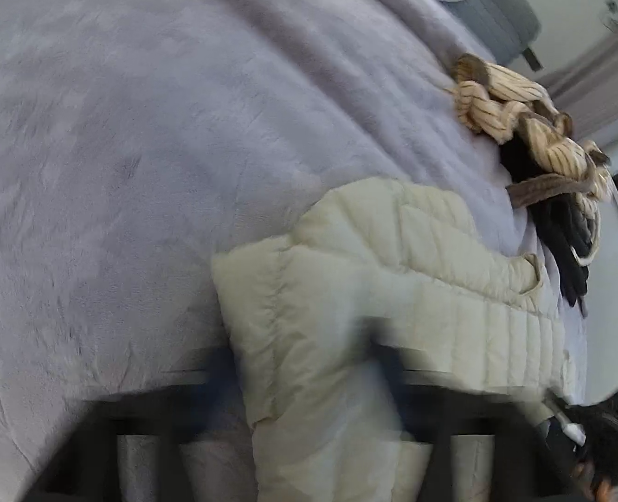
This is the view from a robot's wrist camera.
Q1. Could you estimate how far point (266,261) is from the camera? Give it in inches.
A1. 4.5 inches

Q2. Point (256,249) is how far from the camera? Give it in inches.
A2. 4.7 inches

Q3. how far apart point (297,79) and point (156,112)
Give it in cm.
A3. 12.3 centimeters

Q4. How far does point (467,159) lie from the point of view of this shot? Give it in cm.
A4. 34.6 centimeters

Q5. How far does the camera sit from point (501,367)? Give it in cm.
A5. 17.8 centimeters

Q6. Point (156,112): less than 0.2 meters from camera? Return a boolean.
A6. true

